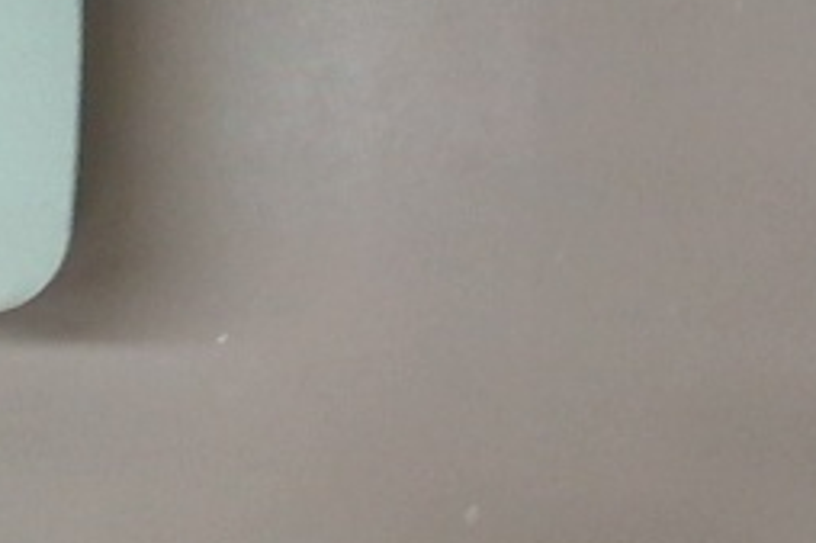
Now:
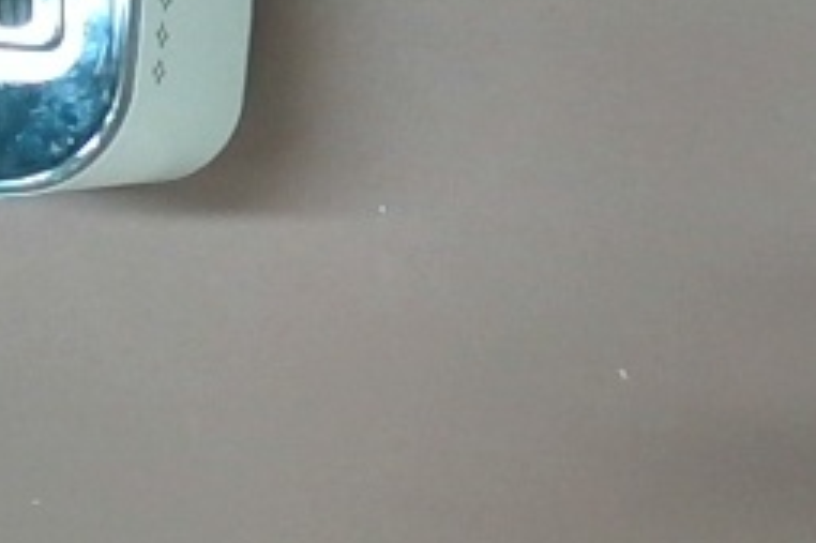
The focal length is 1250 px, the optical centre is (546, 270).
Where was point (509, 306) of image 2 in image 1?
[352, 443]
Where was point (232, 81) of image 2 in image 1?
[47, 218]
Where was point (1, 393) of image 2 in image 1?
out of view
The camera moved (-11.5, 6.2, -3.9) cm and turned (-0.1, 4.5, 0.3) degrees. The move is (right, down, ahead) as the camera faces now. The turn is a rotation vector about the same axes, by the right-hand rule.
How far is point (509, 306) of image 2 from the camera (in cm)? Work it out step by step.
Match in image 1: (352, 443)
Lens distortion: small
Corrected for the turn = (352, 443) rotated by (0.1, -4.5, -0.3) degrees = (251, 445)
Disparity in x = 251 - 509 = -258 px
Pixels from centre = 251 - 546 = -295 px
Depth = (focal length * move right - pixels from centre * move ahead) / disparity = (1250 * (-11.5) - (-295) * (-3.9)) / (-258) = (-14375 - 1150.5) / (-258) = -15525.5 / (-258) = 60.2 cm
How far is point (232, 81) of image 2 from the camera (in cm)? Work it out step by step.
Match in image 1: (47, 218)
Lens distortion: small
Corrected for the turn = (47, 218) rotated by (0.1, -4.5, -0.3) degrees = (-71, 217)
Disparity in x = -71 - 232 = -303 px
Pixels from centre = -71 - 546 = -617 px
Depth = (focal length * move right - pixels from centre * move ahead) / disparity = (1250 * (-11.5) - (-617) * (-3.9)) / (-303) = (-14375 - 2406.3) / (-303) = -16781.3 / (-303) = 55.4 cm
